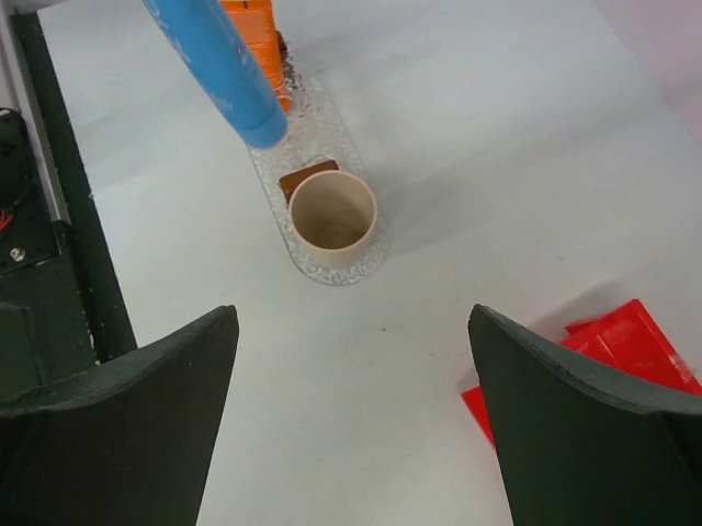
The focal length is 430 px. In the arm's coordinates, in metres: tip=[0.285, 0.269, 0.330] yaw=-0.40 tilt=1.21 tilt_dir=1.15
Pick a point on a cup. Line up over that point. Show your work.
Cup: at (332, 203)
Where the gripper would land: (347, 377)
Gap right in the picture ~ -0.015 m
Gap up in the picture ~ 0.166 m
Picture right, in the arm's axes = (cos(yaw), sin(yaw)) = (cos(-0.40), sin(-0.40)) = (0.921, -0.389)
Picture up, in the arm's axes = (-sin(yaw), cos(yaw)) = (0.389, 0.921)
Move = gap right * picture right + gap up * picture up = -0.015 * (0.921, -0.389) + 0.166 * (0.389, 0.921) = (0.051, 0.159) m
Target = tip + move = (0.285, 0.269) + (0.051, 0.159) = (0.336, 0.428) m
Length of the move = sqrt(0.051**2 + 0.159**2) = 0.167 m
Already lined up (within 0.02 m)? 0.167 >= 0.02, so no
